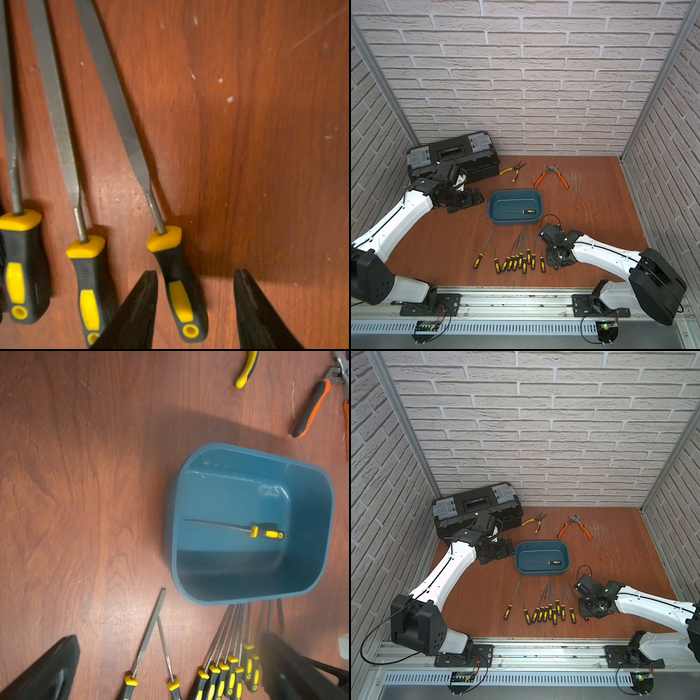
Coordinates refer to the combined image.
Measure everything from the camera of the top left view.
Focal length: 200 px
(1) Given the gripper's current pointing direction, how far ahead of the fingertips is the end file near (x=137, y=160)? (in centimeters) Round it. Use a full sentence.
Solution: The forward offset of the end file near (x=137, y=160) from the gripper's fingertips along the gripper's axis is 2cm.
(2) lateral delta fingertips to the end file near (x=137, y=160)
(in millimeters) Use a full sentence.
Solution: Measured left/right from the fingertips, the end file near (x=137, y=160) sits 28mm left.
